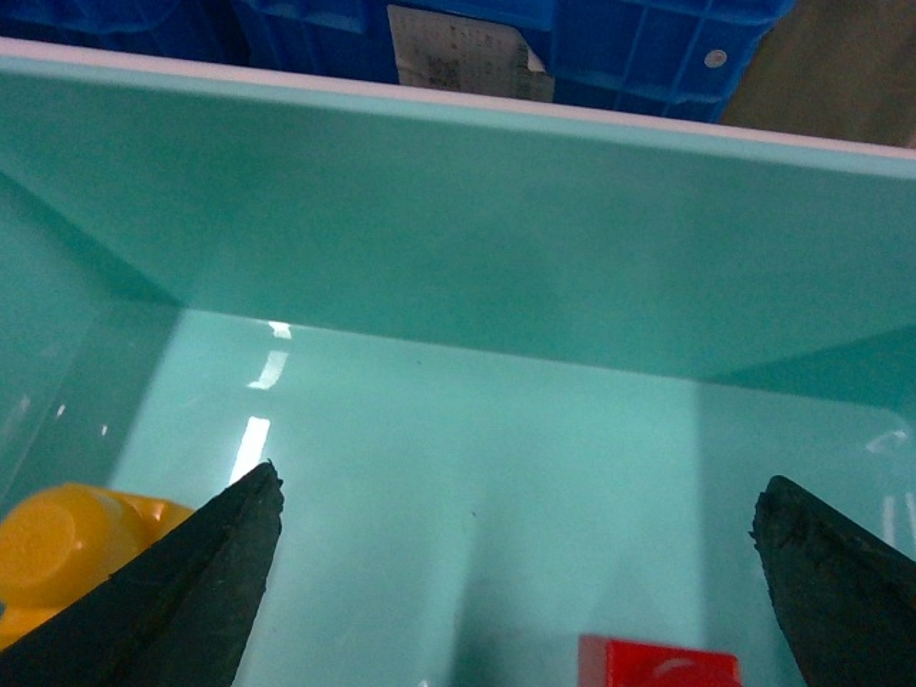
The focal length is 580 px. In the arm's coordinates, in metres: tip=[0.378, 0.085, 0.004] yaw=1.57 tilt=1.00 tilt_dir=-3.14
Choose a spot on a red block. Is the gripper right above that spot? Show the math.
Red block: pixel (608, 661)
Spot straight below the gripper: (498, 556)
Offset right in the picture ≈ 0.024 m
Offset up in the picture ≈ -0.028 m
Picture right, in the arm's axes = (cos(yaw), sin(yaw)) = (cos(1.57), sin(1.57)) = (0.001, 1.000)
Picture up, in the arm's axes = (-sin(yaw), cos(yaw)) = (-1.000, 0.001)
Move = offset right × picture right + offset up × picture up = 0.024 × (0.001, 1.000) + (-0.028) × (-1.000, 0.001) = (0.028, 0.024) m
Target = tip + move = (0.378, 0.085) + (0.028, 0.024) = (0.406, 0.109) m
Distance to move = √(0.028² + 0.024²) = 0.037 m
Lined up (within 0.02 m)? 0.037 ≥ 0.02, so no
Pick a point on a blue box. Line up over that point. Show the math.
Blue box: pixel (186, 29)
Spot straight below the gripper: (498, 556)
Offset right in the picture ≈ -0.185 m
Offset up in the picture ≈ 0.307 m
Picture right, in the arm's axes = (cos(yaw), sin(yaw)) = (cos(1.57), sin(1.57)) = (0.001, 1.000)
Picture up, in the arm's axes = (-sin(yaw), cos(yaw)) = (-1.000, 0.001)
Move = offset right × picture right + offset up × picture up = -0.185 × (0.001, 1.000) + 0.307 × (-1.000, 0.001) = (-0.307, -0.185) m
Target = tip + move = (0.378, 0.085) + (-0.307, -0.185) = (0.071, -0.100) m
Distance to move = √((-0.307)² + (-0.185)²) = 0.358 m
Already lined up (within 0.02 m)? 0.358 ≥ 0.02, so no
